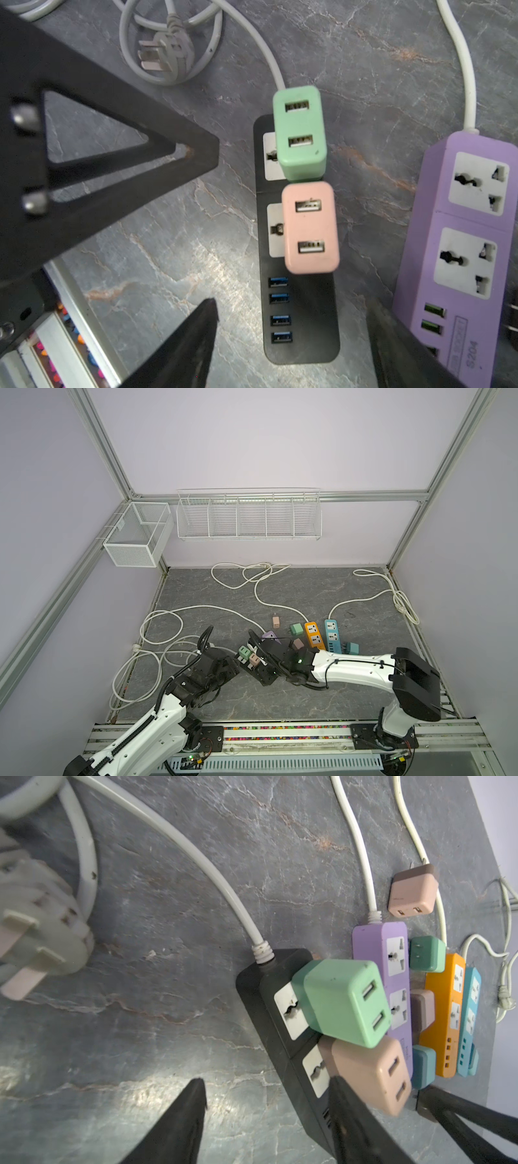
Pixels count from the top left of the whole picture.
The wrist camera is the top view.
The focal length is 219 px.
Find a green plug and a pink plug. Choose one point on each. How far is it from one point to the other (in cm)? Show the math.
Green plug: at (300, 134), depth ≈ 11.2 cm
Pink plug: at (310, 228), depth ≈ 10.4 cm
Gap across the image ≈ 4.4 cm
Depth gap = 11.2 - 10.4 = 0.8 cm
Straight-line distance = √(gap across the image² + depth gap²) = √(4.4² + 0.8²) = 4.5 cm
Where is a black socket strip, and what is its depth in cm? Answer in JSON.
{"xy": [300, 349], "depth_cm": 13.7}
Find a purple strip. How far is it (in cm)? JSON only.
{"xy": [461, 235], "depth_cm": 14.0}
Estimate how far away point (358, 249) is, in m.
0.173
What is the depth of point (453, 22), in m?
0.189
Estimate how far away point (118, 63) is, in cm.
22.2
